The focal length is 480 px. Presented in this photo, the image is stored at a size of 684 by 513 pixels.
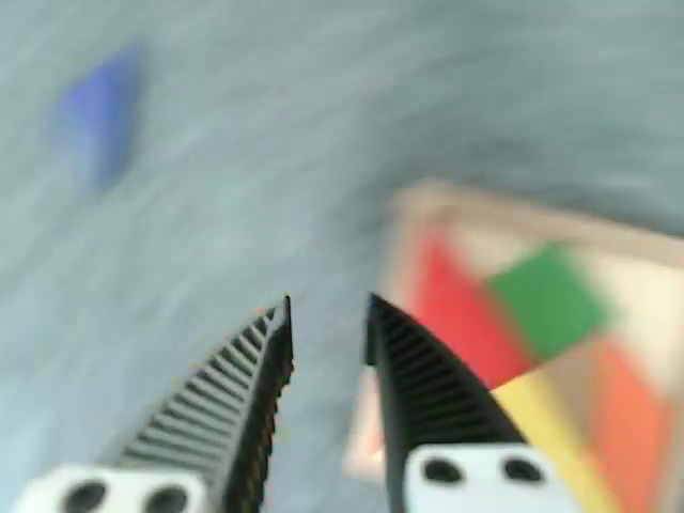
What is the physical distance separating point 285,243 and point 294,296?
0.076 feet

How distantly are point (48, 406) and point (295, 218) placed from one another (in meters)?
0.14

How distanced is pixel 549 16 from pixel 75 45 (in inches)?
8.23

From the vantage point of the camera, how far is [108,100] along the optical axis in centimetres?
21.4

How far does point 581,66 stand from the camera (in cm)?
19.4

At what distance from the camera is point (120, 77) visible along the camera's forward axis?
216 mm

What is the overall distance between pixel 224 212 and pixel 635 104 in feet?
0.57

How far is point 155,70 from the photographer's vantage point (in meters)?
0.22

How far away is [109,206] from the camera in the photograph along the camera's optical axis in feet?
0.72

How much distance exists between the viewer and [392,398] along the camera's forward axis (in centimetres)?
9.2

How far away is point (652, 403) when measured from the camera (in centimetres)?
18.1

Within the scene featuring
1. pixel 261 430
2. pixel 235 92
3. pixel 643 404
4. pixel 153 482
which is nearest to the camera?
pixel 153 482

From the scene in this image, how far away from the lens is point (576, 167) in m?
0.19

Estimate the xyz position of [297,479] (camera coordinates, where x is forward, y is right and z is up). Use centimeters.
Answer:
(20.6, -1.8, -9.5)

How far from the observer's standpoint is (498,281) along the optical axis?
18.9cm

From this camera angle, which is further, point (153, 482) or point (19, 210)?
point (19, 210)

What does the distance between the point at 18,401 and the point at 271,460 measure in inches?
4.80

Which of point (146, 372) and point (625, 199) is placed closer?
point (625, 199)

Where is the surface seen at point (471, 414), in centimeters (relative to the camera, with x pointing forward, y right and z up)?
(8.8, 2.4, -2.9)

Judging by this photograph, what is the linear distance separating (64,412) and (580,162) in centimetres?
24.7

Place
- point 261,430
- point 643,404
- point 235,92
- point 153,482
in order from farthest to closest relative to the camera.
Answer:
1. point 235,92
2. point 643,404
3. point 261,430
4. point 153,482

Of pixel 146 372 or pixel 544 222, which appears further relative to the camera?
pixel 146 372

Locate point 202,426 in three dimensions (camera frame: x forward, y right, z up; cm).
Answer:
(8.4, -2.4, -3.0)
